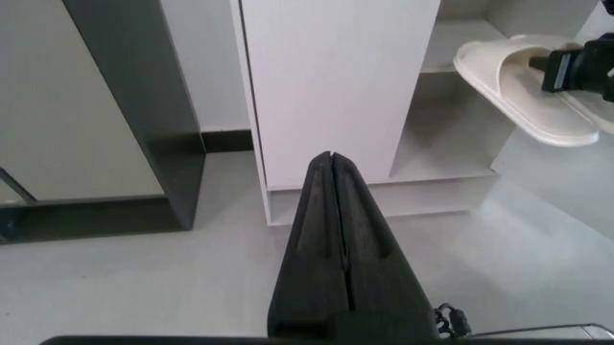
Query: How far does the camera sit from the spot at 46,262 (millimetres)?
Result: That's 589 millimetres.
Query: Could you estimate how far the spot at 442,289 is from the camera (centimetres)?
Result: It's roughly 57.4 centimetres from the lens.
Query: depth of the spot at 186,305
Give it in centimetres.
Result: 54.3 centimetres, roughly.
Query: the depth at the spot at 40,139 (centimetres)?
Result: Roughly 42.4 centimetres.
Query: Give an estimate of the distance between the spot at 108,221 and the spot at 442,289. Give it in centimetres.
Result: My estimate is 65.5 centimetres.
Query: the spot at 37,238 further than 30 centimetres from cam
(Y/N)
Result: Y
